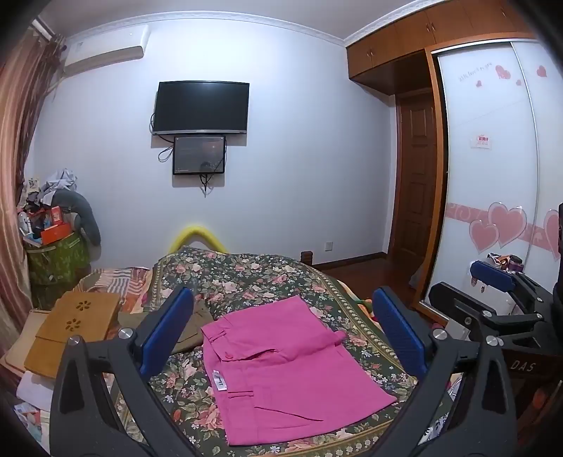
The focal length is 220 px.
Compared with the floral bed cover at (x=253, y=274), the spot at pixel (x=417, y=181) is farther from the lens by 1.1m.
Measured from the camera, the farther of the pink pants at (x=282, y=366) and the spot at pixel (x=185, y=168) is the spot at pixel (x=185, y=168).
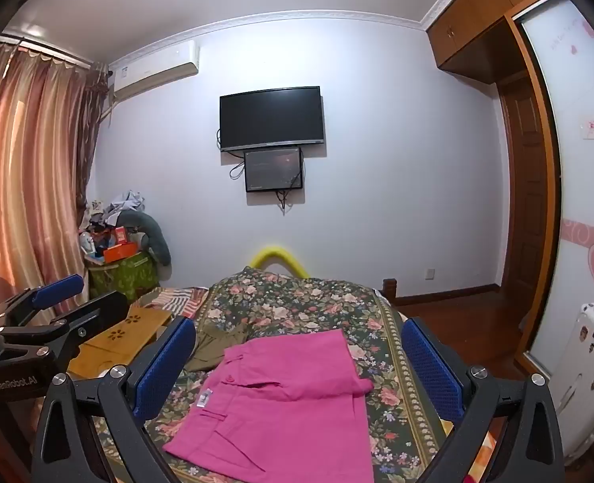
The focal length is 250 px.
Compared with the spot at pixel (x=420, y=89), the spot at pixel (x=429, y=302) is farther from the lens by 0.3m.
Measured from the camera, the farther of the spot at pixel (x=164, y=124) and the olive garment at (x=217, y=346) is the spot at pixel (x=164, y=124).
